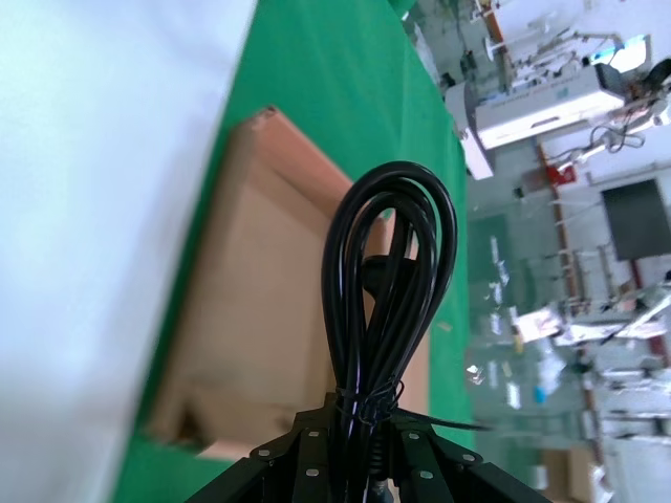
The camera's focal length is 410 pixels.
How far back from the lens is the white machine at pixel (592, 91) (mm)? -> ~2678 millimeters
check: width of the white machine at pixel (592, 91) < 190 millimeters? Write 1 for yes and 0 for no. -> 0
